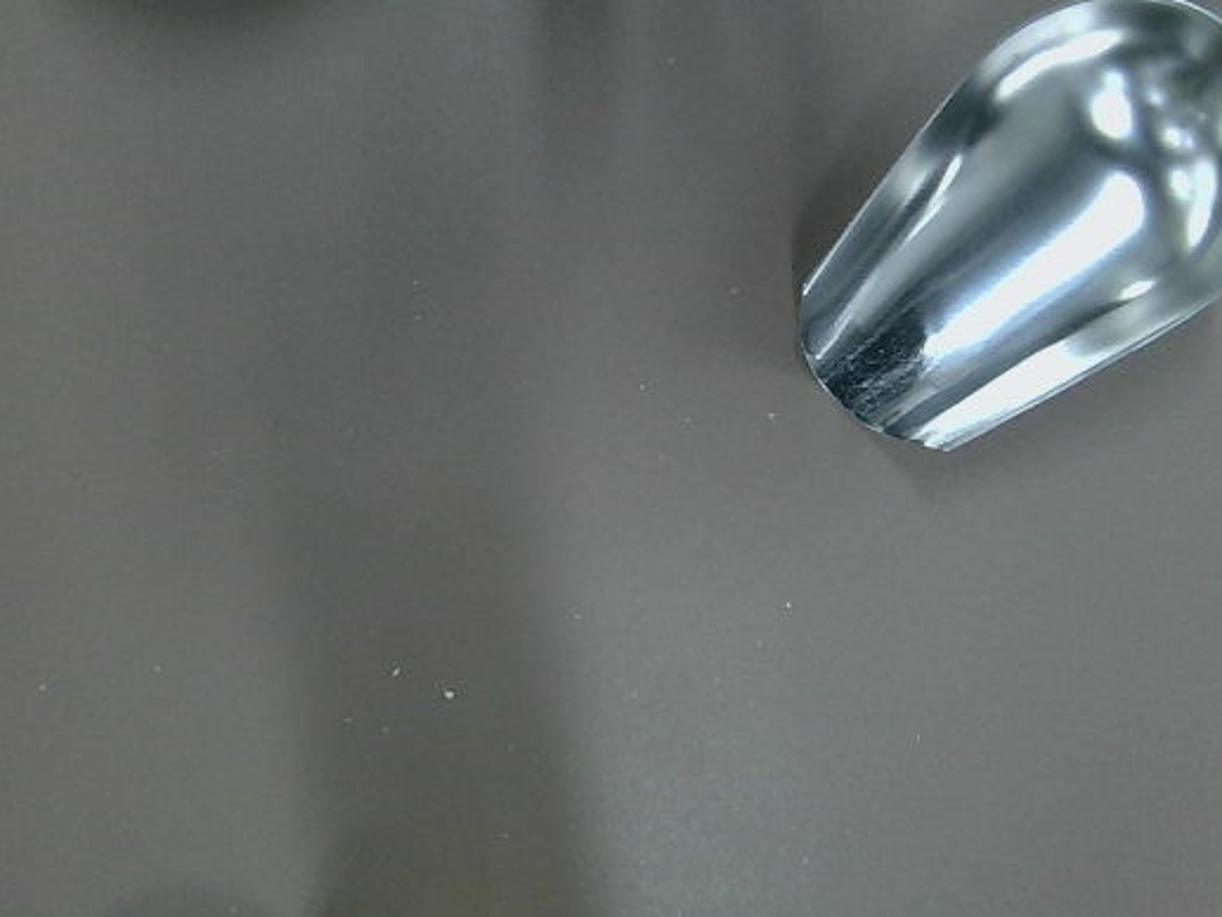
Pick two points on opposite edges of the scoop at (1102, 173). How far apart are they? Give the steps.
Physical span ≈ 10.1 cm
Endpoints: (1019, 28), (1188, 321)
Apparent span = √((1188 − 1019)² + (321 − 28)²) = 338 px
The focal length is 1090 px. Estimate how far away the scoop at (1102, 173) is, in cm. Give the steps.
Depth = focal length × physical span ÷ apparent span = 1090 × 10.1 ÷ 338 = 32.6 cm
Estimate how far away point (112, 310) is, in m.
0.367
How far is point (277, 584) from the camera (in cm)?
36.9
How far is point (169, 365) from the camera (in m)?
0.367
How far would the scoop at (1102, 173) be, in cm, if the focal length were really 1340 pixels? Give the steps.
Depth = focal length × physical span ÷ apparent span = 1340 × 10.1 ÷ 338 = 40.0 cm
